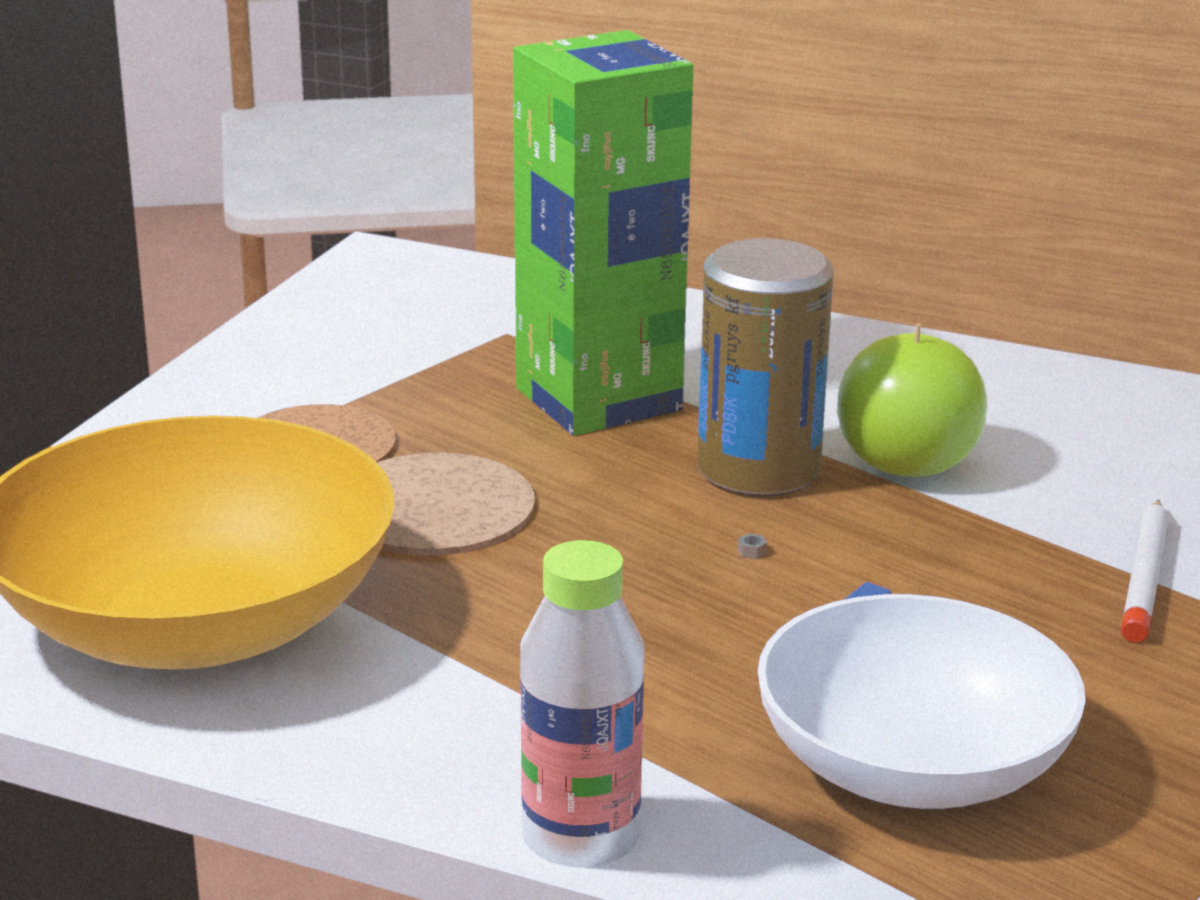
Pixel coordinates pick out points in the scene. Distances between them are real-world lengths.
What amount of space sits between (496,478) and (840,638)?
0.816 ft

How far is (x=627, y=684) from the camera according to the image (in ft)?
2.688

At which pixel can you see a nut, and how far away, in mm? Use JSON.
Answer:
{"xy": [752, 546], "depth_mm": 1064}

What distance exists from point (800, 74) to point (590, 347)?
42.6 cm

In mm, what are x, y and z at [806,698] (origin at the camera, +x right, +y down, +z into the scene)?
(90, 108, 934)

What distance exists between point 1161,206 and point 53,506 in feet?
2.577

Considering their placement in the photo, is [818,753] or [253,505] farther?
[253,505]

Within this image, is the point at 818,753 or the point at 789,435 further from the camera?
the point at 789,435

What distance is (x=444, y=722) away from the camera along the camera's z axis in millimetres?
938

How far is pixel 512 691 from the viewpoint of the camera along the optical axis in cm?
96.0

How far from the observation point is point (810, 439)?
1.116 metres

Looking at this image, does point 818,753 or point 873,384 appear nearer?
point 818,753

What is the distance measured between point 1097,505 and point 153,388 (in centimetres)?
53.2

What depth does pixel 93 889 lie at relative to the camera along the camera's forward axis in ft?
5.430

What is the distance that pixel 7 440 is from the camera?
1444mm

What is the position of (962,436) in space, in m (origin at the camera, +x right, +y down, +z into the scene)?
(0.188, -0.007, 1.113)

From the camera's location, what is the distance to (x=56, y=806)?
62.38 inches

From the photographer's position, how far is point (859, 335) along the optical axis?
1309 millimetres

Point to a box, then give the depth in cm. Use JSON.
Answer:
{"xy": [601, 227], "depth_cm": 113.5}
